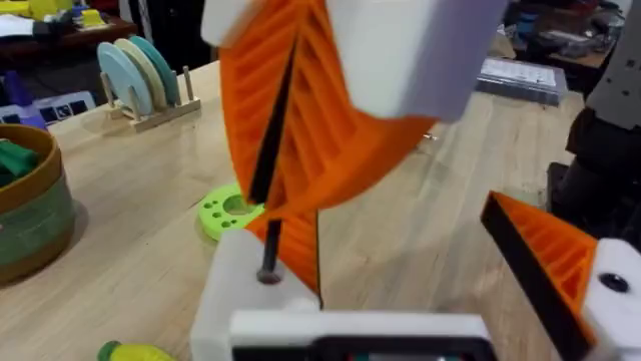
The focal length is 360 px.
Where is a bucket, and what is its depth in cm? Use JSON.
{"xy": [35, 215], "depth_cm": 31.8}
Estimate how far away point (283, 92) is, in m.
0.132
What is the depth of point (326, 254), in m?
0.384
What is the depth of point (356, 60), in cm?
9.6
